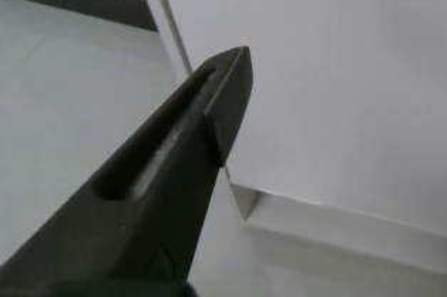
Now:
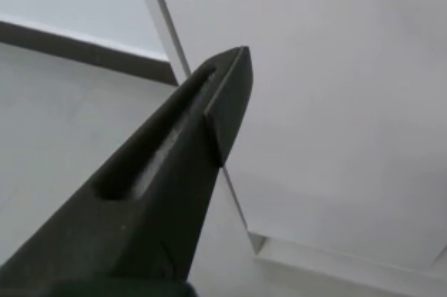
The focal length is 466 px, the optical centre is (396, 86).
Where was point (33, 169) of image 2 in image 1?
out of view
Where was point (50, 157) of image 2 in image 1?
out of view
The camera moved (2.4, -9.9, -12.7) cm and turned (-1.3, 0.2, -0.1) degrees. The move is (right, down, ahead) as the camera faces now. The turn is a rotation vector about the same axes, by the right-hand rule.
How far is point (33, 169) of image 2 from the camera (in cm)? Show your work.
Match in image 1: out of view, so can't triangulate
Depth by eye ≈ 71.7 cm
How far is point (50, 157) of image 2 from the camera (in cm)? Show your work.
Match in image 1: out of view, so can't triangulate
Depth by eye ≈ 72.5 cm
